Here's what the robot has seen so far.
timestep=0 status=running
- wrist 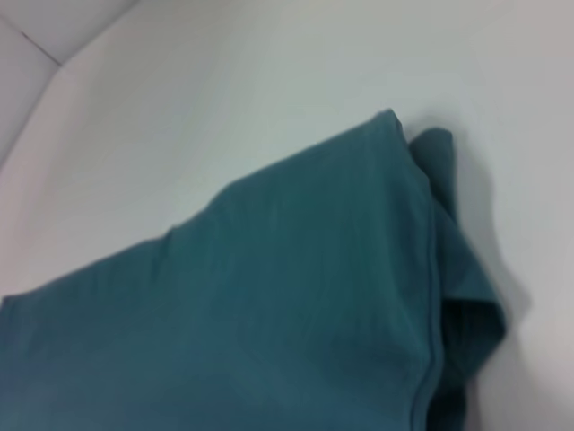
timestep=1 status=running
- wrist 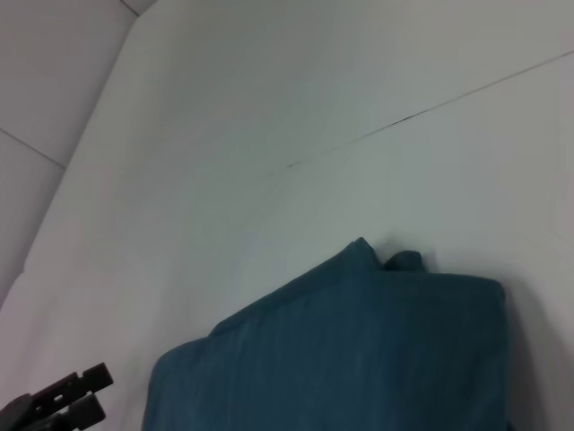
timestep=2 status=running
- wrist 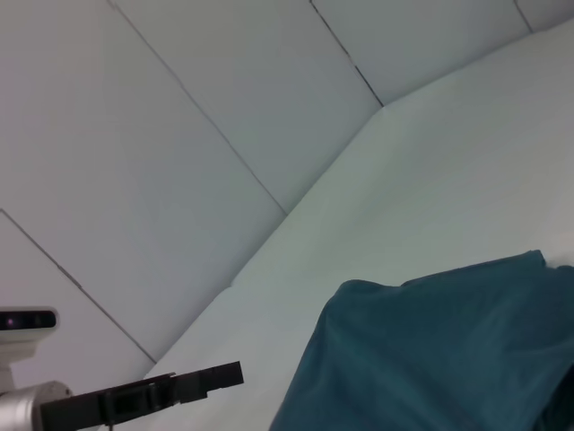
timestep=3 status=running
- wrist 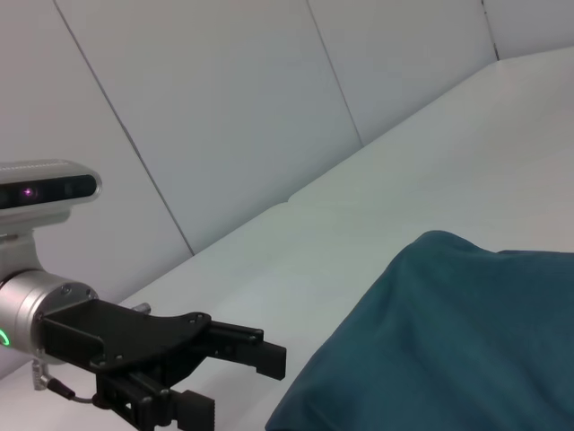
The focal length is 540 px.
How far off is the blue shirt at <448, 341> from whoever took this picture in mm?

414 millimetres

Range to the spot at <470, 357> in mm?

390 millimetres

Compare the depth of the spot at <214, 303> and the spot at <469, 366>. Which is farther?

the spot at <214, 303>

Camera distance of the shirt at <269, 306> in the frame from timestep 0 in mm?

328 millimetres

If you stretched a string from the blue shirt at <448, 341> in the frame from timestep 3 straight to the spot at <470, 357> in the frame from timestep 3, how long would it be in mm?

26 millimetres

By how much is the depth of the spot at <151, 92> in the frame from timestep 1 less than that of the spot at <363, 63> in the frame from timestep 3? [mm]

168 millimetres

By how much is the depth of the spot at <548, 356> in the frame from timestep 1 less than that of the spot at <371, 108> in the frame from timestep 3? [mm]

792 millimetres

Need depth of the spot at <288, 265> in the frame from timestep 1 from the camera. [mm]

409 millimetres

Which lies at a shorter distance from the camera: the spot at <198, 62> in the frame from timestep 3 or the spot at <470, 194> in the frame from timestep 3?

the spot at <470, 194> in the frame from timestep 3

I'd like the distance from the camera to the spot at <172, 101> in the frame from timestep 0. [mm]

647 millimetres

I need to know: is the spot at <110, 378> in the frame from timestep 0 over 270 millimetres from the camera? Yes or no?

yes

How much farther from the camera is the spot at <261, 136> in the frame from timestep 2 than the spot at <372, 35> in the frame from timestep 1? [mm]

618 millimetres

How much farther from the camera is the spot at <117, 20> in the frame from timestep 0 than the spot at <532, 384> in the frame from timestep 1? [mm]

838 millimetres

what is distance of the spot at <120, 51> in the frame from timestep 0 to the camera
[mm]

944 millimetres

